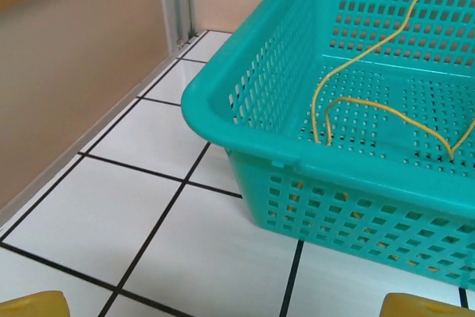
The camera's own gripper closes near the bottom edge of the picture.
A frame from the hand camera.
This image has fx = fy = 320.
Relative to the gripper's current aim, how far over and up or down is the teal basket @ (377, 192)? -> right: 5.6 cm, up: 2.2 cm
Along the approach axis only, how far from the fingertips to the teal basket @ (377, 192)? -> 3.4 cm
